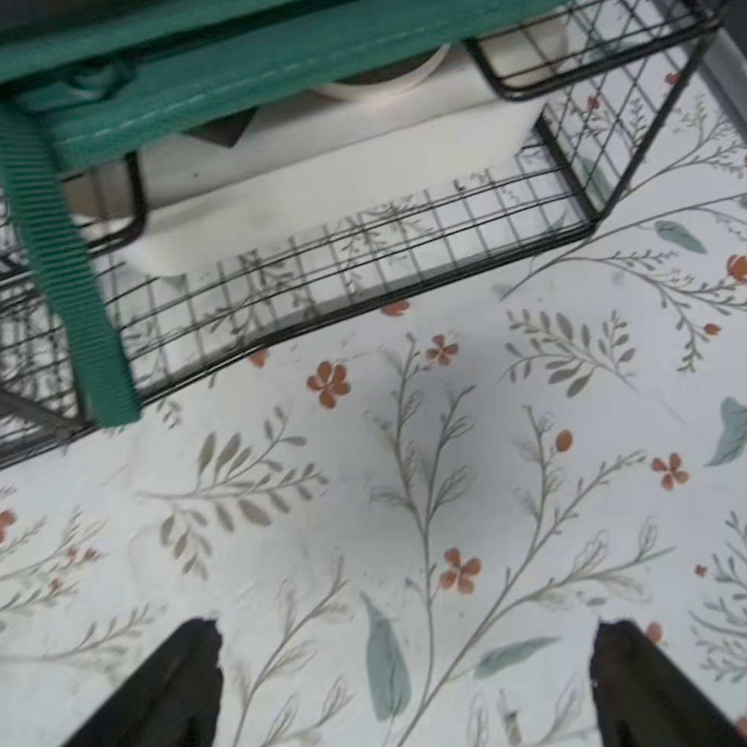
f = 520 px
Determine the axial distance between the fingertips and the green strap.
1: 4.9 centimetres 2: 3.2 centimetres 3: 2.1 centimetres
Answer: 1
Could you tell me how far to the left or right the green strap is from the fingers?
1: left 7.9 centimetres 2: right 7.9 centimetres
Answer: 1
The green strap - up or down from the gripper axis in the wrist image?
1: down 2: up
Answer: 2
